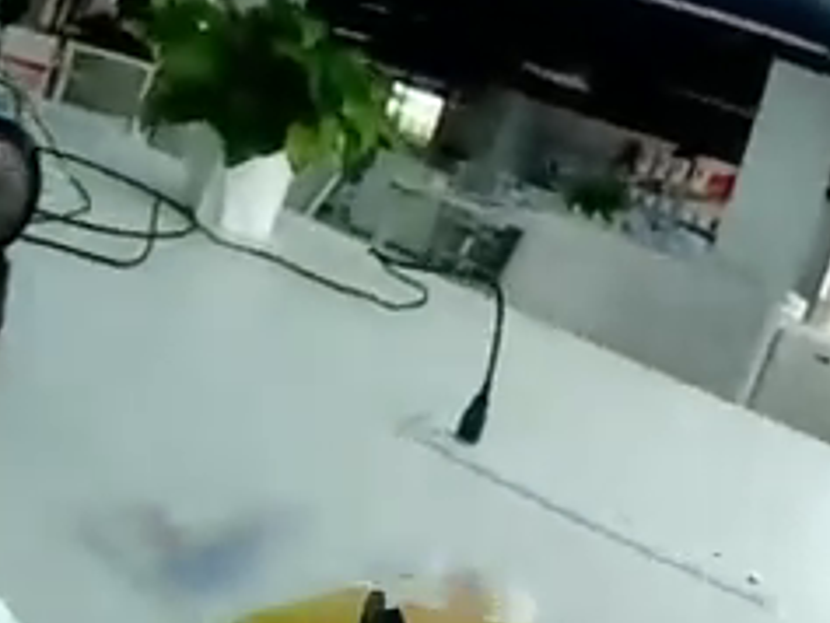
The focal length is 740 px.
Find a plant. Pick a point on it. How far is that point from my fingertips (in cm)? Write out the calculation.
Where the fingertips would meet: at (474, 541), depth ≈ 12.8 cm
Plant: at (257, 75), depth ≈ 87.1 cm
Forward = object depth - fingertip depth = 87.1 - 12.8 = 74.3 cm
Right of the fingertips ≈ -20.0 cm
Down from the fingertips ≈ -25.4 cm
Straight-line distance = √(forward² + right² + down²) = √(74.3² + (-20.0)² + (-25.4)²) = 81.0 cm
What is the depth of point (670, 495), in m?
0.535
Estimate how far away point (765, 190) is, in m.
4.699
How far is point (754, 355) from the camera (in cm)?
102.4
